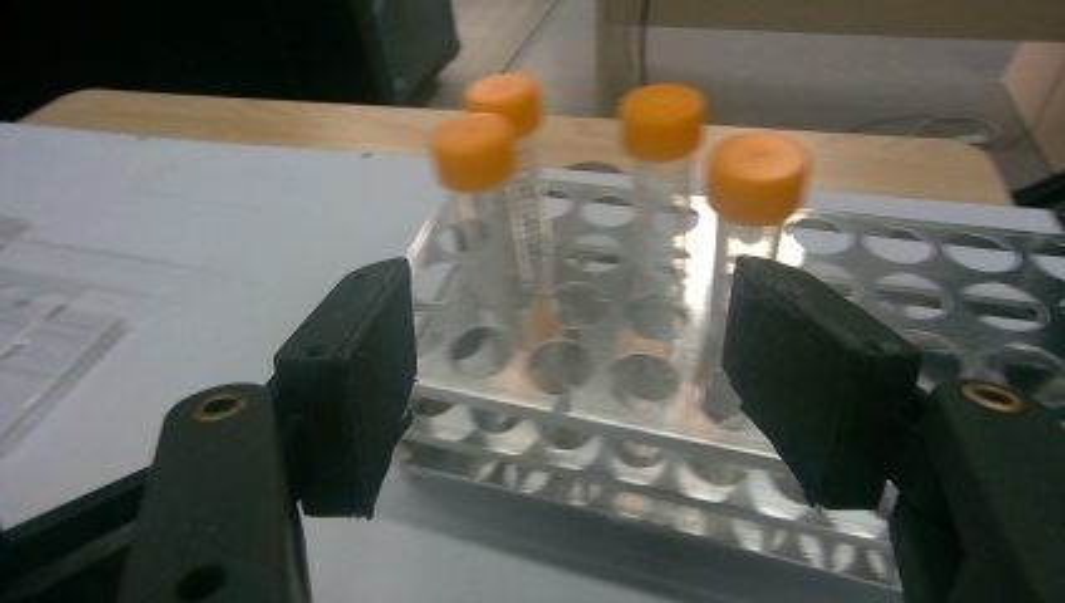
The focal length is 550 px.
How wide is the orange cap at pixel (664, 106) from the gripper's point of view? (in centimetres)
1.9cm
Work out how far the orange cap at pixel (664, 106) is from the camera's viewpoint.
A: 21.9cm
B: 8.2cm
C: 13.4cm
C: 13.4cm
